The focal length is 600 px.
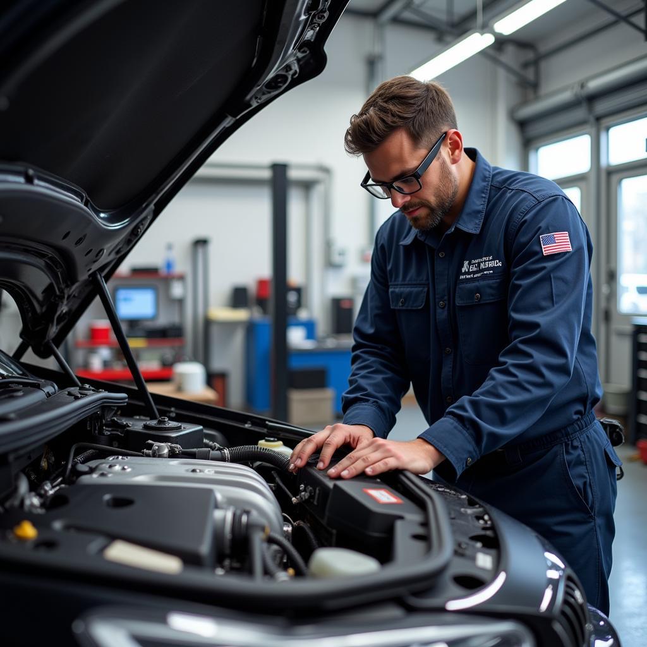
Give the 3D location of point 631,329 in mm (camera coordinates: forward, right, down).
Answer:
(5879, 3011, 59)

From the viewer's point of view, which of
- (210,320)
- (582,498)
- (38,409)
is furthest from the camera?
(210,320)

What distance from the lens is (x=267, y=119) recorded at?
6.68 meters

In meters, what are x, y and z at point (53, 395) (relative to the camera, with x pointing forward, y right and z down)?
(1.21, -0.54, 0.14)

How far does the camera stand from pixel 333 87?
22.5 ft

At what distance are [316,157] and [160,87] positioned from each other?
5.90 m

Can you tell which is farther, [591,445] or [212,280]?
[212,280]

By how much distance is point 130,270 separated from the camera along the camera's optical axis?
6.00m

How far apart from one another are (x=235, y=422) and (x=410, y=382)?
48 cm

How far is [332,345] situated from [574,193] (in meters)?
3.20

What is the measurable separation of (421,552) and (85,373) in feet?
16.2

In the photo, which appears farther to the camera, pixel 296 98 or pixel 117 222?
pixel 296 98

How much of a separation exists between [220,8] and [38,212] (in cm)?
46

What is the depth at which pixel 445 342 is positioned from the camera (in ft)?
4.74

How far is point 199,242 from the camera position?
249 inches

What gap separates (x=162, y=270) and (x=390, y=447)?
222 inches

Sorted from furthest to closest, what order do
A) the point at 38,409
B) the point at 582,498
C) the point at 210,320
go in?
the point at 210,320 → the point at 582,498 → the point at 38,409

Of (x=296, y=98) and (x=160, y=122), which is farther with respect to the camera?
(x=296, y=98)

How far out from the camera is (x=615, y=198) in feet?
20.0

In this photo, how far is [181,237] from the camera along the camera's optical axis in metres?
6.50

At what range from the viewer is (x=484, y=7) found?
6461mm

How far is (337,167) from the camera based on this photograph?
272 inches

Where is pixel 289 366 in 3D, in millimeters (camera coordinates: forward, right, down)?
(5914, -332, 419)
